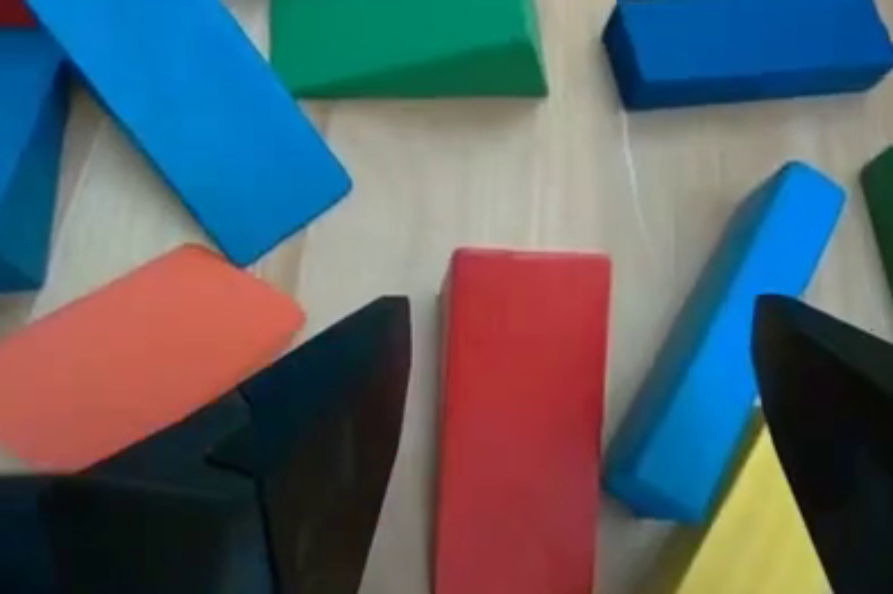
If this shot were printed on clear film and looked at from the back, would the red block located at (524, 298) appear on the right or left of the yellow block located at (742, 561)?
Right.
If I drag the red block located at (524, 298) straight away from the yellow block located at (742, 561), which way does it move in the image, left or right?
Left.
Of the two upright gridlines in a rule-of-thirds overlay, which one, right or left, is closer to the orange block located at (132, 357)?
Left.
